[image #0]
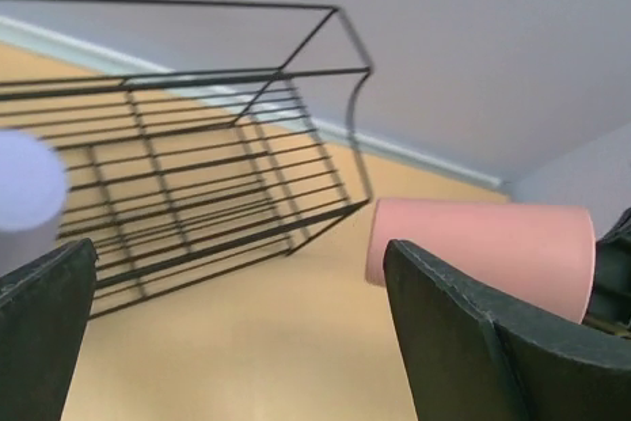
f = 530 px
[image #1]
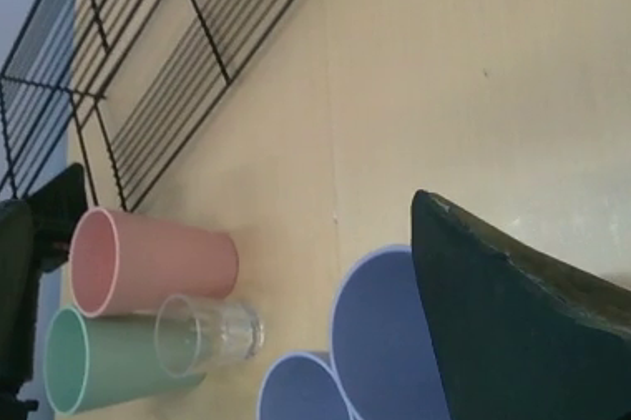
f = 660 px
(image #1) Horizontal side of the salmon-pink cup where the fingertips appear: right
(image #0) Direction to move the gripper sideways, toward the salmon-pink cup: right.
